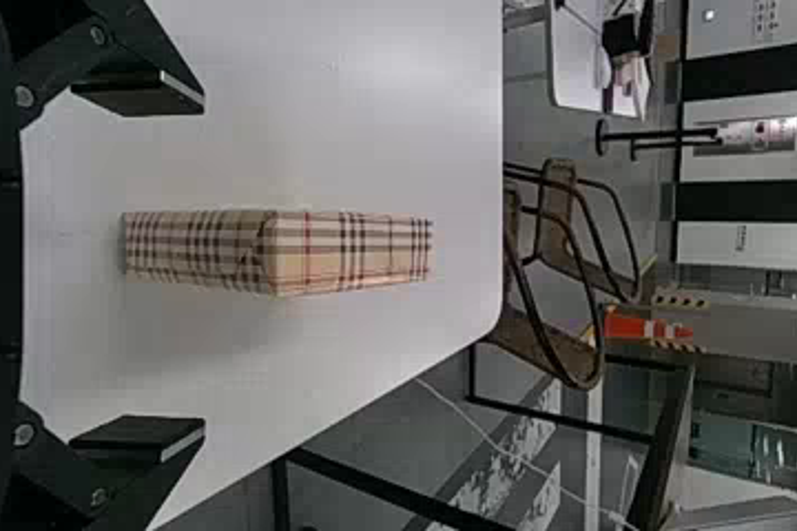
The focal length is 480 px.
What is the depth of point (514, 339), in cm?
130.0
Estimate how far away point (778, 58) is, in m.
7.651
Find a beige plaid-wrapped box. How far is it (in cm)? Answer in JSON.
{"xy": [280, 253], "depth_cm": 16.3}
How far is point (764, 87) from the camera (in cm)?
779.9
